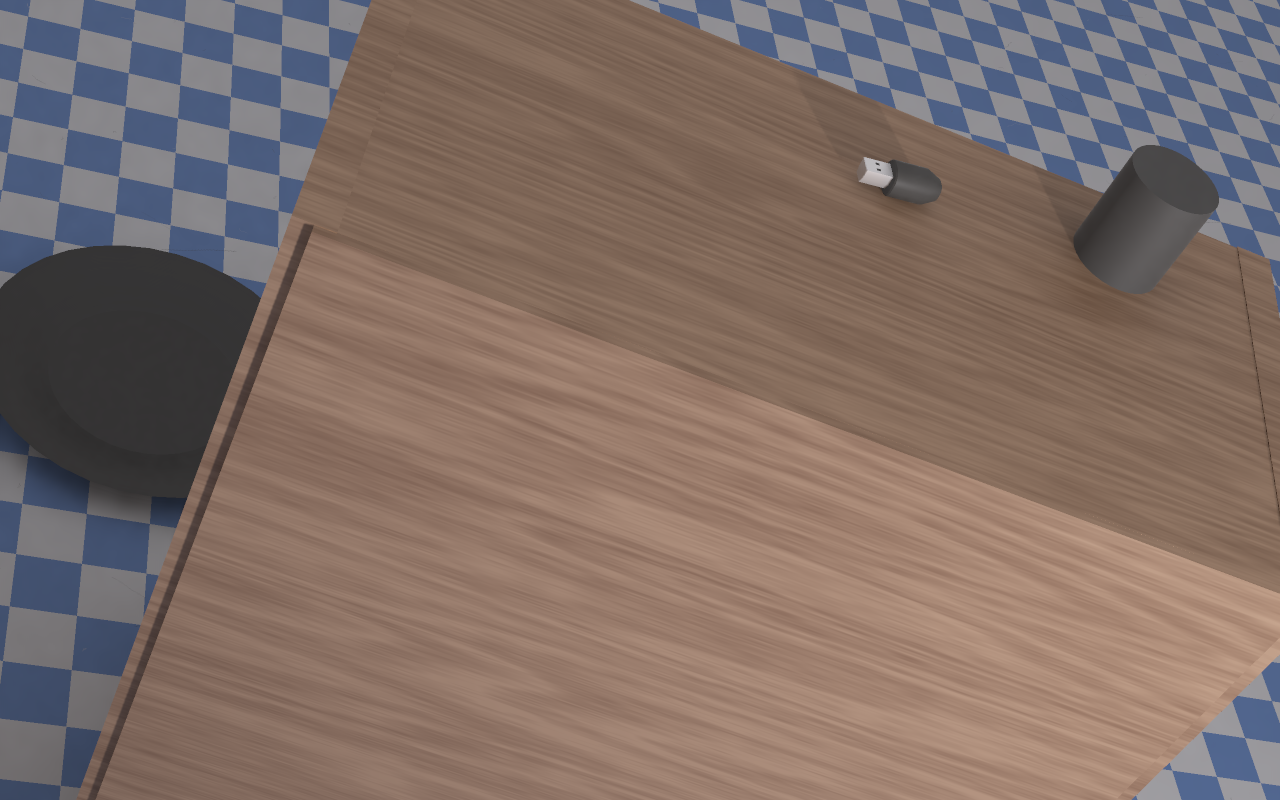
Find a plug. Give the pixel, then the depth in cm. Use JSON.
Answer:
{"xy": [901, 180], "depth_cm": 82.0}

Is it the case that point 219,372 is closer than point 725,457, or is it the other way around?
point 725,457

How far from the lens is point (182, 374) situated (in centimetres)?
143.1

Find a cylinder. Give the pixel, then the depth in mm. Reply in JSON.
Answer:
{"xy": [1145, 219], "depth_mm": 825}

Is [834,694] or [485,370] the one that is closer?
[485,370]

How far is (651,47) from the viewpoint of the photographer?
2.741 ft

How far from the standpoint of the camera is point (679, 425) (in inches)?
28.79

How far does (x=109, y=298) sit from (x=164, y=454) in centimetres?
13.8

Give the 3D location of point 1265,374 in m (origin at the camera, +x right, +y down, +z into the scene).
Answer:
(0.255, -0.010, 0.847)

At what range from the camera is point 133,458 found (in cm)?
136.3

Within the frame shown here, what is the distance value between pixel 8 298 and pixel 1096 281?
824 mm

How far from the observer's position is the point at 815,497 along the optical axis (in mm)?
749

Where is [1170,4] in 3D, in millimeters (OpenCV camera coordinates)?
(606, -452, 2375)

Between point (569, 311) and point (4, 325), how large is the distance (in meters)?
0.783

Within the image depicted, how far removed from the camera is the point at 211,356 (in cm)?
145.2

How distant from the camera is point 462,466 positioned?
2.485ft

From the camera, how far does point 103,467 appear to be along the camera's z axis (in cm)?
133.9

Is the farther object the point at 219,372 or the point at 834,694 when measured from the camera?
the point at 219,372

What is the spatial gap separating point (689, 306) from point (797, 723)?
0.648 ft
